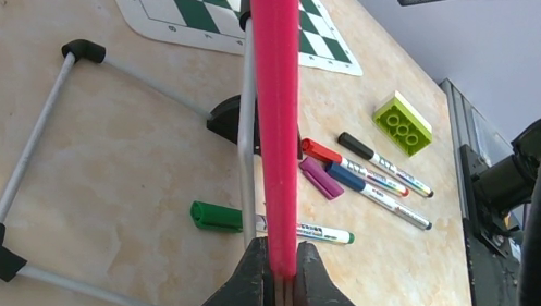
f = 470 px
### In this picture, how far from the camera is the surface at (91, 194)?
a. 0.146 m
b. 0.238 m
b

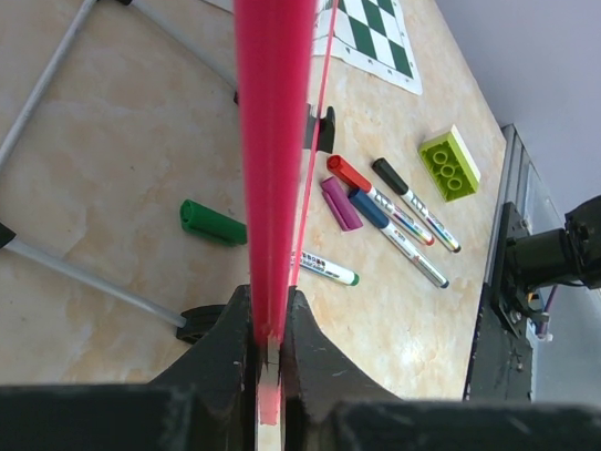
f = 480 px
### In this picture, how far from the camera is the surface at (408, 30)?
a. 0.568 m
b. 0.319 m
a

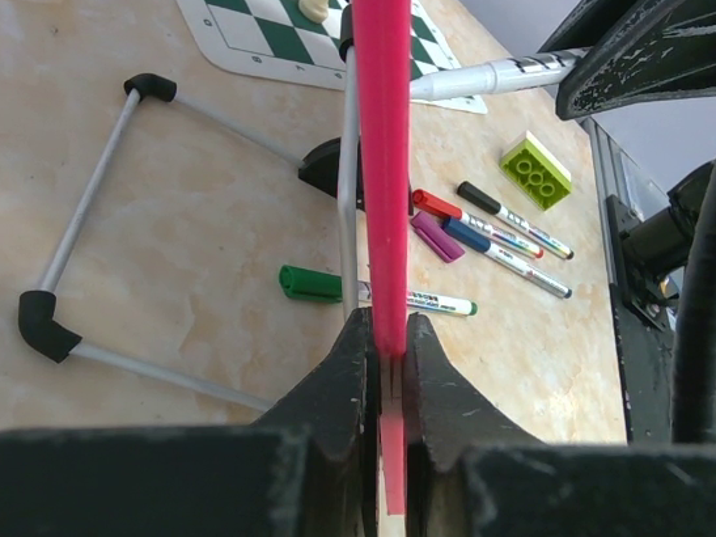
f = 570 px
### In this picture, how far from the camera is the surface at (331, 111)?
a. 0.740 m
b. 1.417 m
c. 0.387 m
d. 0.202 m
c

